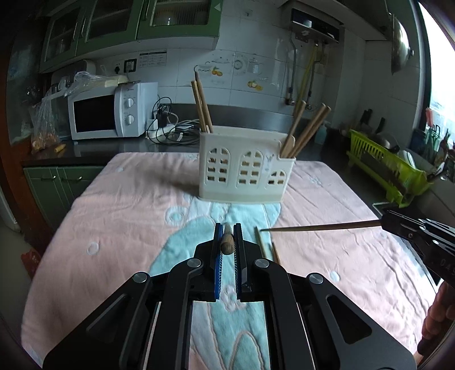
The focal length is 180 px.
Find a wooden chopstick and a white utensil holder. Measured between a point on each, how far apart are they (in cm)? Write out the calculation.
Wooden chopstick: pixel (285, 148), depth ≈ 30.9 cm
White utensil holder: pixel (241, 166), depth ≈ 32.7 cm
Offset across the image ≈ 8.8 cm
Depth offset = 32.7 − 30.9 = 1.8 cm
Straight-line distance = √(offset across the image² + depth offset²) = √(8.8² + 1.8²) = 9.0 cm
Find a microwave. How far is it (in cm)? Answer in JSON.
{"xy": [119, 111], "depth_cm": 59.0}
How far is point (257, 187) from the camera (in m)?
0.357
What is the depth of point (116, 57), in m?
0.704
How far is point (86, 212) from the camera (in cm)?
26.8
